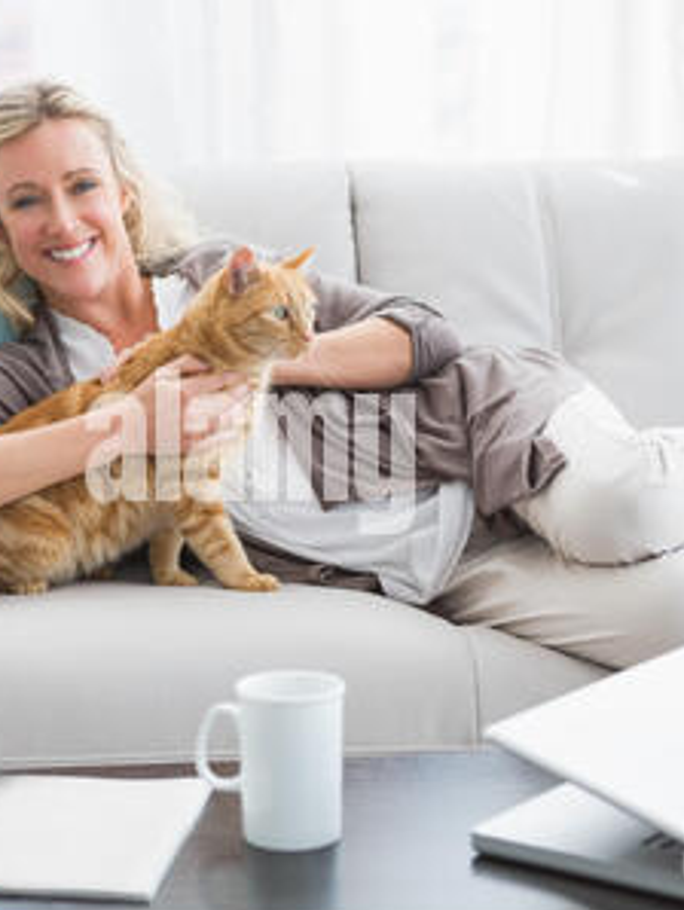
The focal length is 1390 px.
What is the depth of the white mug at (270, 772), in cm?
99.1
